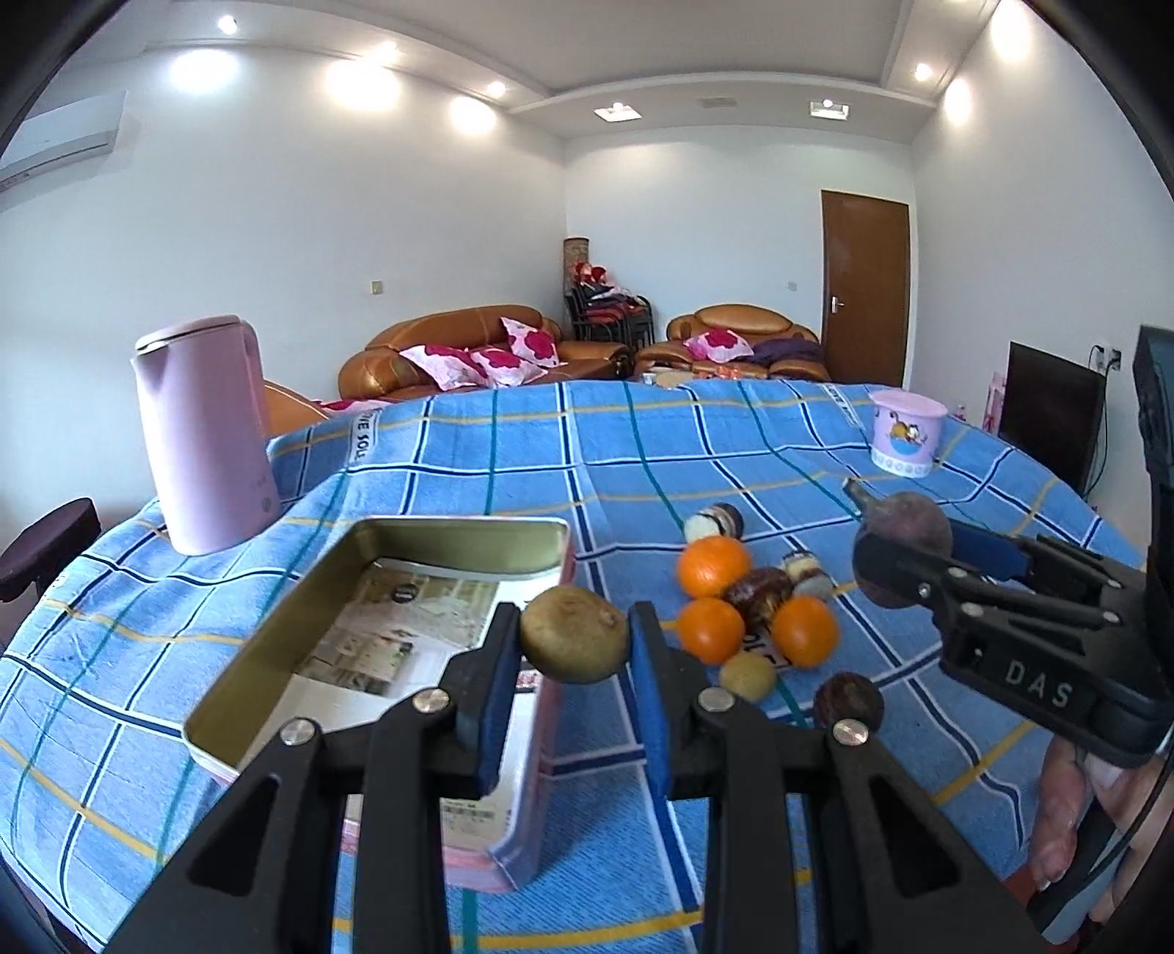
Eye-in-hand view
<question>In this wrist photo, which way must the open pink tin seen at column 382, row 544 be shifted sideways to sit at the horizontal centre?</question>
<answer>Right</answer>
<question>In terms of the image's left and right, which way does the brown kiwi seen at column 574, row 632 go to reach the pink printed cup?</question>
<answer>Right</answer>
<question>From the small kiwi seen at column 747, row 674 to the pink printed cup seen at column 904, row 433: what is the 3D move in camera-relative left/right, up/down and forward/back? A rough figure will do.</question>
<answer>Right by 0.29 metres, then up by 0.16 metres, then forward by 0.21 metres</answer>
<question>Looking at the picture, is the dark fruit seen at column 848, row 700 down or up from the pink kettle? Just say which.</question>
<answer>Down</answer>
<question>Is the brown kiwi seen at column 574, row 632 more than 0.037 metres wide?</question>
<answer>No</answer>
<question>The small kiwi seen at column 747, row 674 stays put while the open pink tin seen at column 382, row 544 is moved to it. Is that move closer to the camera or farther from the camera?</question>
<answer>Closer</answer>
